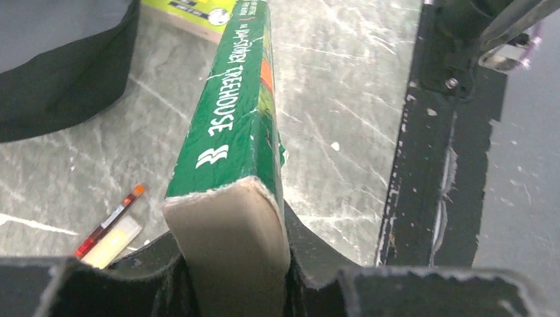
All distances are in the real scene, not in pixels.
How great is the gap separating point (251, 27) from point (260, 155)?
106 mm

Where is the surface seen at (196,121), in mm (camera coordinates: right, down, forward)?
(-23, -10, 91)

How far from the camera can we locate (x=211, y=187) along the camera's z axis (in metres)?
0.07

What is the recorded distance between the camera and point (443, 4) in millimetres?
427

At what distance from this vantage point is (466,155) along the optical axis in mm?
416

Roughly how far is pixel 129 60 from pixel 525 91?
49.4cm

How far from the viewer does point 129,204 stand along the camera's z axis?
1.179 ft

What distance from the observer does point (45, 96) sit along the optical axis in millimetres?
299

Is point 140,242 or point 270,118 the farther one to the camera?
point 140,242

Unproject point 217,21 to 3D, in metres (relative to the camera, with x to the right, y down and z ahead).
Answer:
(-0.072, -0.158, 0.380)

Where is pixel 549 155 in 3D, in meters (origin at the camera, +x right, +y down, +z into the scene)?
(0.339, -0.004, 0.431)

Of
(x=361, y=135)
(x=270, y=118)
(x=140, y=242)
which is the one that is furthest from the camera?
(x=361, y=135)

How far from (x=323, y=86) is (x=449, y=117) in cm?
16.2

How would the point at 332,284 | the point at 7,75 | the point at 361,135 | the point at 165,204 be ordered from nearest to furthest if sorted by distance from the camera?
1. the point at 332,284
2. the point at 165,204
3. the point at 7,75
4. the point at 361,135

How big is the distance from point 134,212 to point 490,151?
434 mm

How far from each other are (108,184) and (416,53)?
0.41m

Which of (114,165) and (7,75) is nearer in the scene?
(7,75)

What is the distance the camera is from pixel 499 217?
40.9 cm

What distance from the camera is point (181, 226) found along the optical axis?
6.8 centimetres

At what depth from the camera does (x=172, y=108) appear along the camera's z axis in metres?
0.39

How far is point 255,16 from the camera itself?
0.18 metres

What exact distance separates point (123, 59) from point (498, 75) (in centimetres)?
46.2

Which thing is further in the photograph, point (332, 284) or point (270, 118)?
point (270, 118)
